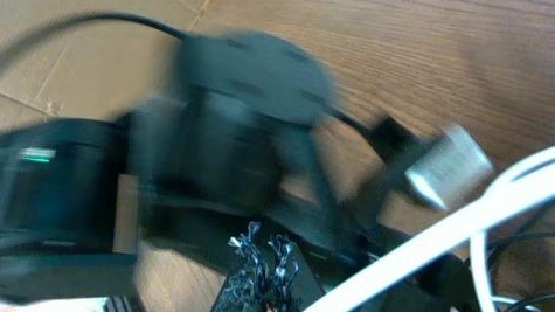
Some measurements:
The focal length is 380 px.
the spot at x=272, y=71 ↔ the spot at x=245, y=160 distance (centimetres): 3.7
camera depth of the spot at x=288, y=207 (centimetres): 16.7
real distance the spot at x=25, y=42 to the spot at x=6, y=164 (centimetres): 73.9
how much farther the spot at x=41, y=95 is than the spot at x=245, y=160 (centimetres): 64.6
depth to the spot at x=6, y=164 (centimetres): 15.7
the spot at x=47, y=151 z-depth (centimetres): 16.3
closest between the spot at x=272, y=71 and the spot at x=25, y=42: spot at x=272, y=71
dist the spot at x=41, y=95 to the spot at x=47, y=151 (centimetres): 76.5
